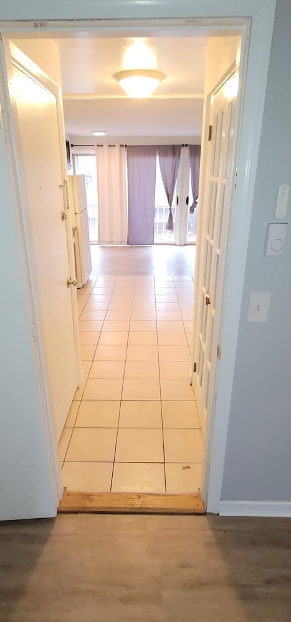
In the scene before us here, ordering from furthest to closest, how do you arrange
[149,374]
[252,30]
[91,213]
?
[91,213], [149,374], [252,30]

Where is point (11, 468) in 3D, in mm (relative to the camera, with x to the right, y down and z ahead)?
(-590, 693, 1617)

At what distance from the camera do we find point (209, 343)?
2.13m

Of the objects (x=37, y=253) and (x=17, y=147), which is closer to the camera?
(x=17, y=147)

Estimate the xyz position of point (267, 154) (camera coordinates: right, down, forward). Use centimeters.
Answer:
(39, -51, 123)

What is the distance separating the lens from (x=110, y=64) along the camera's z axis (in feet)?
7.69

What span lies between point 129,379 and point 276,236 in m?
1.86

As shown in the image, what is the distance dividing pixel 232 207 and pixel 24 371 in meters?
0.99

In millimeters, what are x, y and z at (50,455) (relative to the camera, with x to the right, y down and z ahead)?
(-435, 660, 1678)

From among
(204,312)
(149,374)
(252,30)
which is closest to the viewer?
(252,30)

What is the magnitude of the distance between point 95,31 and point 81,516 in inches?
76.7

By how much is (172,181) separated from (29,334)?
6930 mm

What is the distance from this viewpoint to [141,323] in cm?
396

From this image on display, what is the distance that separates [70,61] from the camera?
2.27 m

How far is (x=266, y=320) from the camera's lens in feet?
4.70

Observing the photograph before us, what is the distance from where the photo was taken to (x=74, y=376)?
2.62 metres

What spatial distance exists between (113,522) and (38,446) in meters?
0.53

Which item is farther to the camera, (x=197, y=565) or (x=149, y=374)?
(x=149, y=374)

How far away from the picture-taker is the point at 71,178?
4.45 m

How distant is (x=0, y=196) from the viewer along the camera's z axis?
1.22 m

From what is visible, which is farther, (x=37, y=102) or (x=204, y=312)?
(x=204, y=312)

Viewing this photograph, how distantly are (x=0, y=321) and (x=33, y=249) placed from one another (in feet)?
1.00

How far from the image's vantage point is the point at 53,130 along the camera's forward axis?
205 cm
